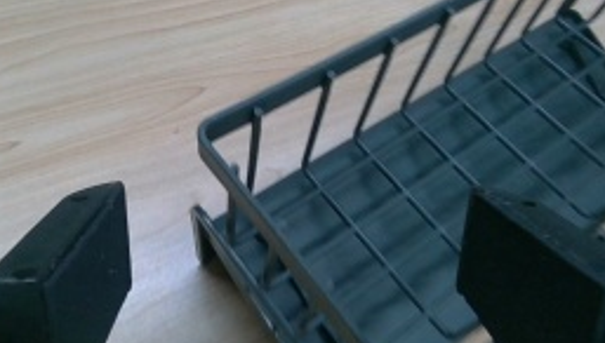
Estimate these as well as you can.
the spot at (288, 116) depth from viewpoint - 0.28 m.
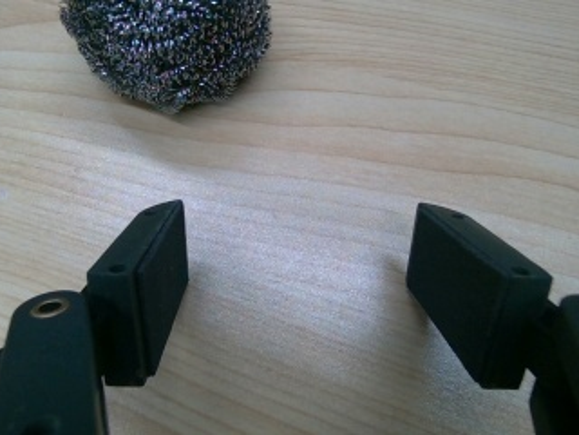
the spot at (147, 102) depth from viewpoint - 0.14 m.
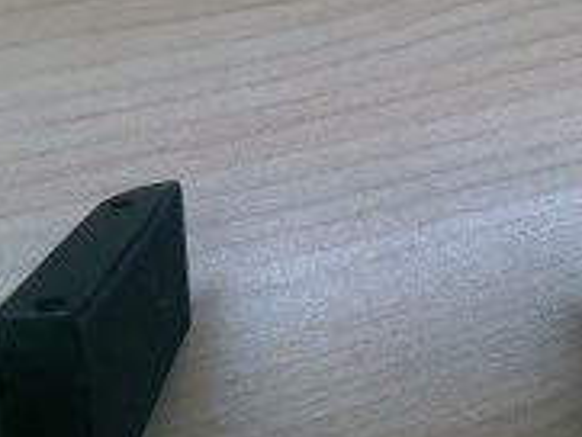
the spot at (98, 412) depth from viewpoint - 0.07 m.
